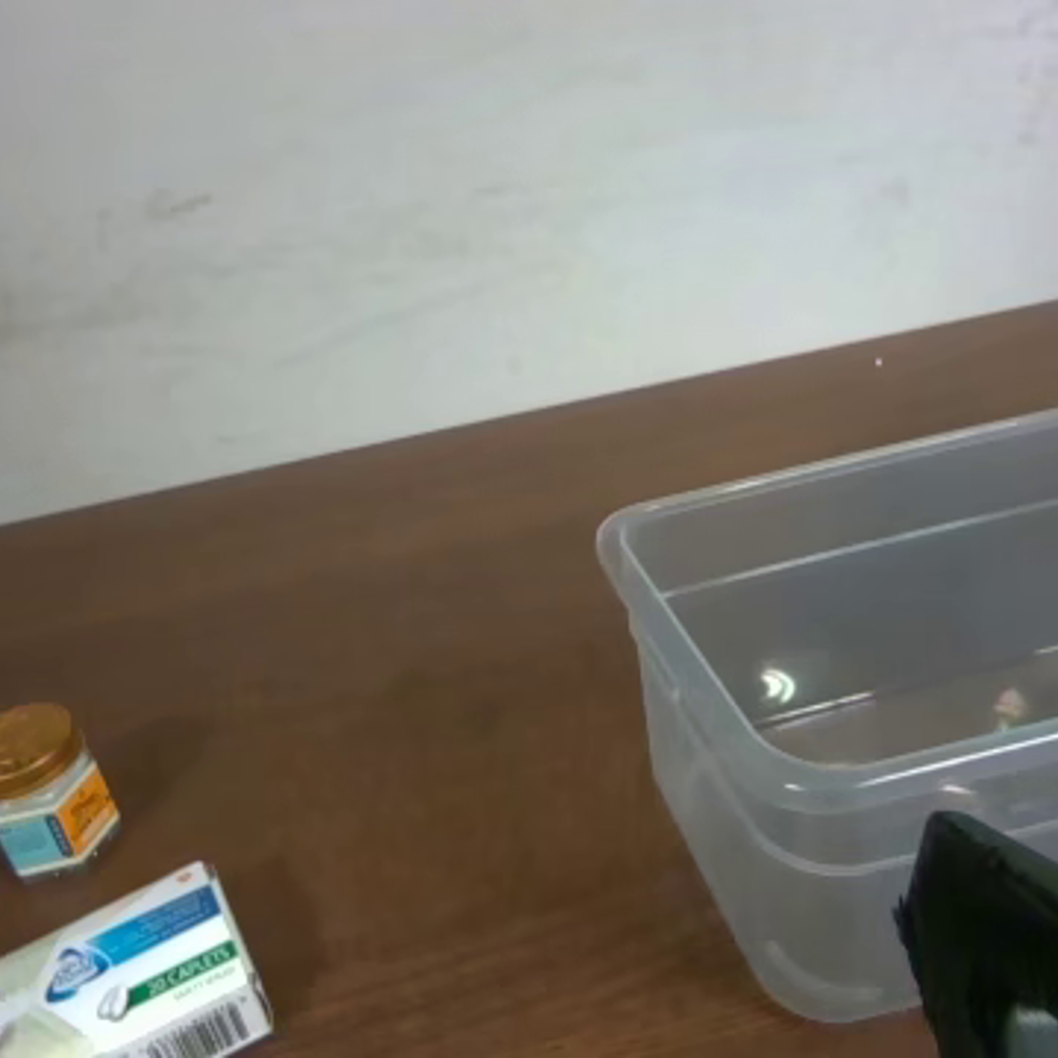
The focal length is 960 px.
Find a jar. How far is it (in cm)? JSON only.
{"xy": [30, 774], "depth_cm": 31.3}
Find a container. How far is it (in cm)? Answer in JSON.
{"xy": [997, 621], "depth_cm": 34.5}
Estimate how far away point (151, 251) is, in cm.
54.4
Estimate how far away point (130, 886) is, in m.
0.326
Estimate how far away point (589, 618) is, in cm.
42.2
